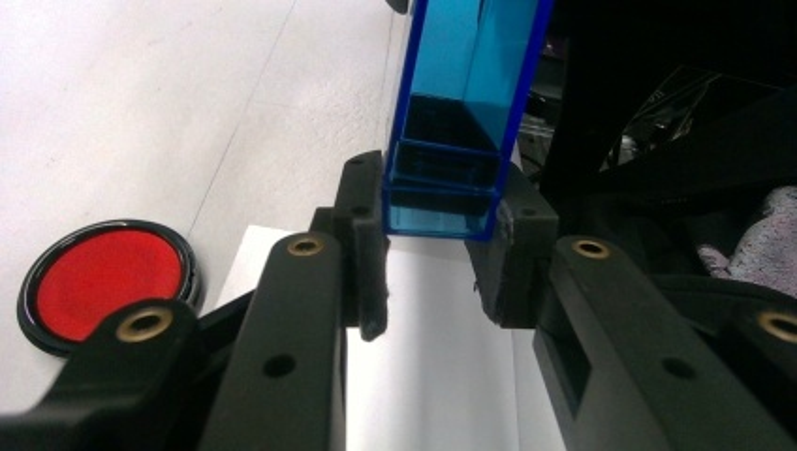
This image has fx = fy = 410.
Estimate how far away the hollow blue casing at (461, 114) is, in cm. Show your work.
Physical size ≈ 2.7 cm
Opposite edges: (398, 103), (520, 125)
Size in the image = sqrt((520 - 398)^2 + (125 - 103)^2) = 124 px
Distance = focal length * physical size / size in the image = 410 * 2.7 / 124 = 8.9 cm
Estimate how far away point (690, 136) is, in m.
0.353
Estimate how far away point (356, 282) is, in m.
0.086
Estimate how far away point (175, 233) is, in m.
0.199
